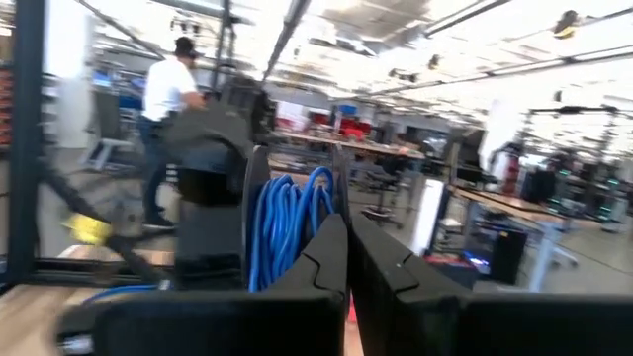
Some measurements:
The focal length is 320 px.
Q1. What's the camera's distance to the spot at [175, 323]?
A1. 3.3cm

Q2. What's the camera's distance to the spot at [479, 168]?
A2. 391.8cm

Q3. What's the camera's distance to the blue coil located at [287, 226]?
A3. 11.7cm

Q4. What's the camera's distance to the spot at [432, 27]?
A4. 466.0cm

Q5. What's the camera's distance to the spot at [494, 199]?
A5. 322.9cm

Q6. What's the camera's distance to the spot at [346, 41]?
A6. 547.3cm

